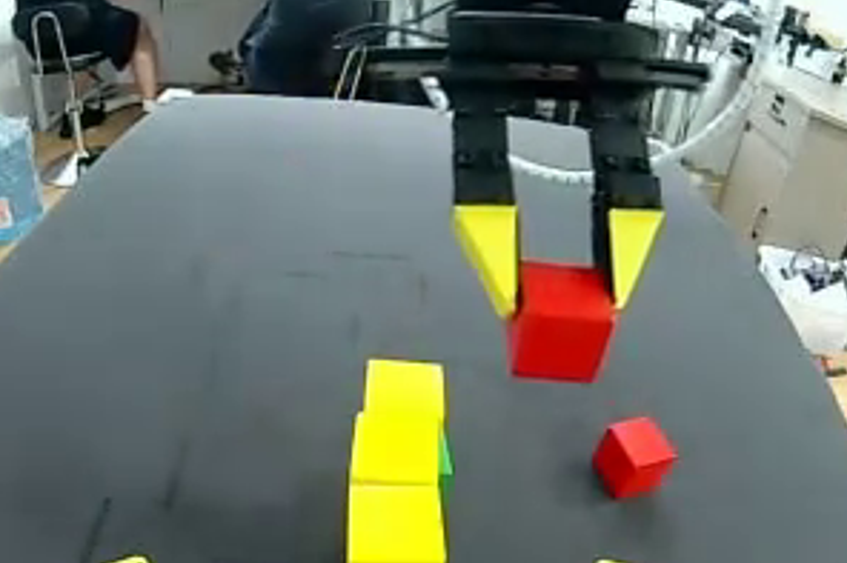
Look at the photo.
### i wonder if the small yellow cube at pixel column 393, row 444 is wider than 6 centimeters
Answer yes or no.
No

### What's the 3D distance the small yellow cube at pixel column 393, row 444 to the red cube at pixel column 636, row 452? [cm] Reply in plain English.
The distance of the small yellow cube at pixel column 393, row 444 from the red cube at pixel column 636, row 452 is about 15.3 centimeters.

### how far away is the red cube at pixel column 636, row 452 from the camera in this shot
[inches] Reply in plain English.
Relative to the camera, the red cube at pixel column 636, row 452 sits at a depth of 11.4 inches.

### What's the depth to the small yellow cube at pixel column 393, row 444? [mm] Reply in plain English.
The camera is separated from the small yellow cube at pixel column 393, row 444 by 214 millimeters.

